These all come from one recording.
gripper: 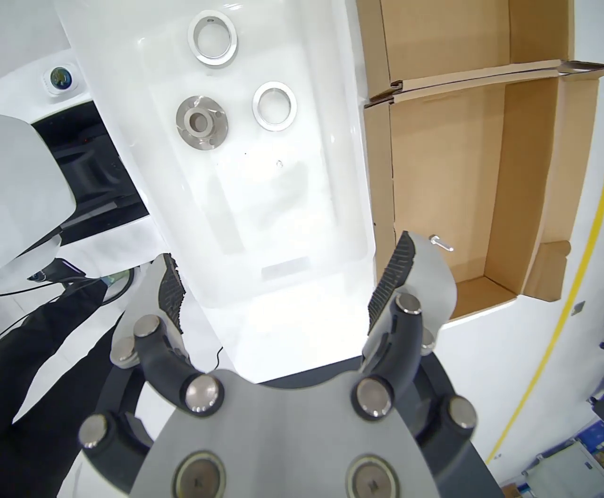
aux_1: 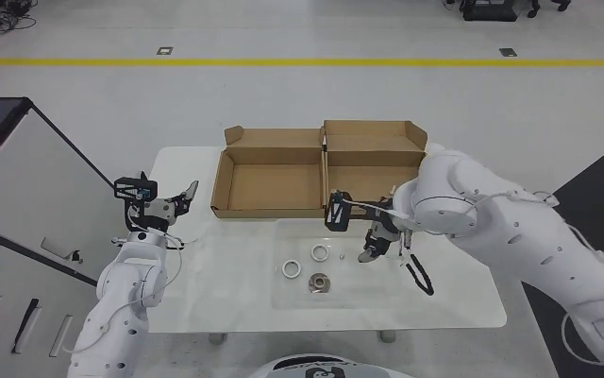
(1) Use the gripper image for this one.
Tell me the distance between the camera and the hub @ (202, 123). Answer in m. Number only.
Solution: 0.243
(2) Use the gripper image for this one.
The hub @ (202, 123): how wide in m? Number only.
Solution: 0.056
